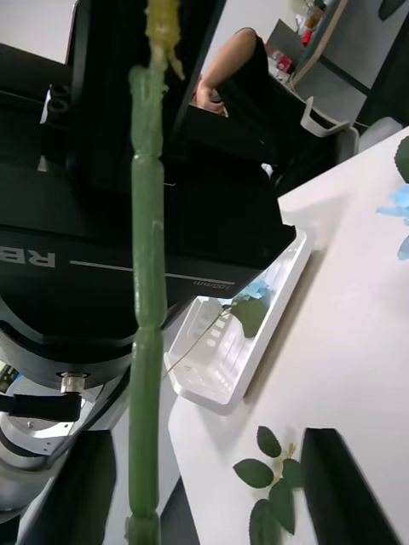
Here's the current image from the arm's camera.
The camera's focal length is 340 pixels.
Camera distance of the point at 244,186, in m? Its depth is about 0.106 m.
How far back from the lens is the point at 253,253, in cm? Maybe 9.4 cm.
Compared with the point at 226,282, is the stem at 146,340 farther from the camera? No
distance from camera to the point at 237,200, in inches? Depth: 4.0 in.
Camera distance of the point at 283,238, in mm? It's 101 mm away.
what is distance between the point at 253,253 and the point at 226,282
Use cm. The distance is about 1.2 cm.
